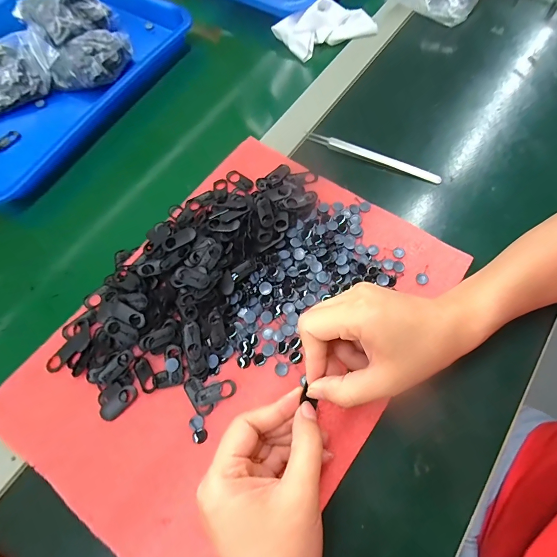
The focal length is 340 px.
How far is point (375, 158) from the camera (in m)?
0.349
